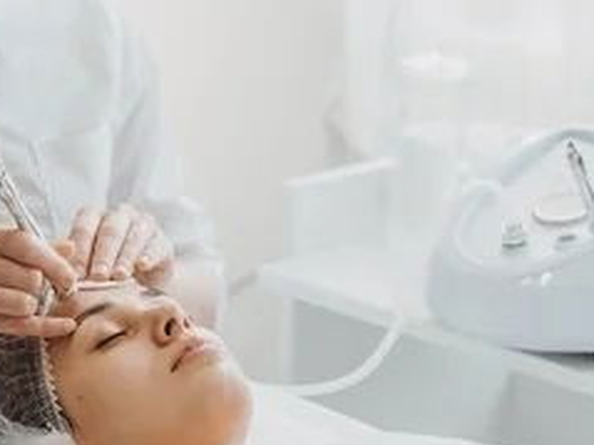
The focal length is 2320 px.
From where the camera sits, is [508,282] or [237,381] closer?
[237,381]

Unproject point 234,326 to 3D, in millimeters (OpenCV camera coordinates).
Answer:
(-88, 147, 3278)

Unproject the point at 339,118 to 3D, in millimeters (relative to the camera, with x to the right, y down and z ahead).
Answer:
(57, -141, 3138)

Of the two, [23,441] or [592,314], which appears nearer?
[23,441]

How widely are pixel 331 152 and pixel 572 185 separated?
2.97ft

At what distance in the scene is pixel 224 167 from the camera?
3215 millimetres

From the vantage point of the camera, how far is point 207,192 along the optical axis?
321 centimetres

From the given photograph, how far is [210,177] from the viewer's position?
320cm

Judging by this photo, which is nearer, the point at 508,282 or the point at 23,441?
the point at 23,441

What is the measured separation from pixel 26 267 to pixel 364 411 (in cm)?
93

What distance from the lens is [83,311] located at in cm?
173

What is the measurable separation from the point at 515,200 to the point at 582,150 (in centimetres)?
9

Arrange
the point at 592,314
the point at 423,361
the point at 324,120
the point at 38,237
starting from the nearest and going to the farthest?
the point at 38,237, the point at 592,314, the point at 423,361, the point at 324,120

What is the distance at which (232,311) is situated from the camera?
3255mm

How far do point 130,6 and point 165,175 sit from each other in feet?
3.50

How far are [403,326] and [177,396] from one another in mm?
636

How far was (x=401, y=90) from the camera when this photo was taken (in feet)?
9.55

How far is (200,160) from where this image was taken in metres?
3.19

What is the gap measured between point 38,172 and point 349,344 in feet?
2.11

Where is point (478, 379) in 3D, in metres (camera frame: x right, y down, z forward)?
(0.20, 0.18, 2.64)

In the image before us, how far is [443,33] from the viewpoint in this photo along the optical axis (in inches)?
113

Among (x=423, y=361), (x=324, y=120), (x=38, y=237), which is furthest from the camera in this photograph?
(x=324, y=120)

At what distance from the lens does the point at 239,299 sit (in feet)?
10.7
